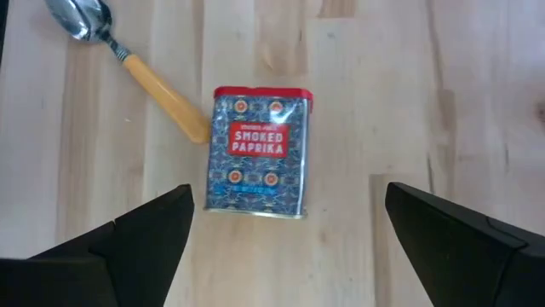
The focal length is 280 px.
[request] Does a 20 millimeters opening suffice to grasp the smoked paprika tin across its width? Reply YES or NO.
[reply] NO
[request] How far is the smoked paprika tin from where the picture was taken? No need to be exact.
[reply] 172 millimeters
